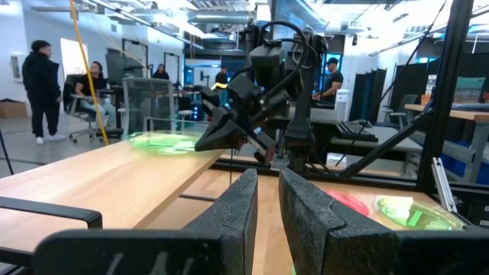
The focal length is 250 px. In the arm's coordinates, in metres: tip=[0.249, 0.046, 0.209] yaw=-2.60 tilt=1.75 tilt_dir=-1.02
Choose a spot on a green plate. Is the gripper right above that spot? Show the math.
Green plate: pixel (162, 142)
Spot straight below the gripper: below the picture
Offset right in the picture ≈ -0.176 m
Offset up in the picture ≈ 0.374 m
Picture right, in the arm's axes = (cos(yaw), sin(yaw)) = (cos(-2.60), sin(-2.60)) = (-0.857, -0.516)
Picture up, in the arm's axes = (-sin(yaw), cos(yaw)) = (0.516, -0.857)
Move = offset right × picture right + offset up × picture up = -0.176 × (-0.857, -0.516) + 0.374 × (0.516, -0.857) = (0.344, -0.230) m
Target = tip + move = (0.249, 0.046) + (0.344, -0.230) = (0.593, -0.184) m
Distance to move = √(0.344² + (-0.230)²) = 0.414 m
Lined up (within 0.02 m)? 0.414 ≥ 0.02, so no
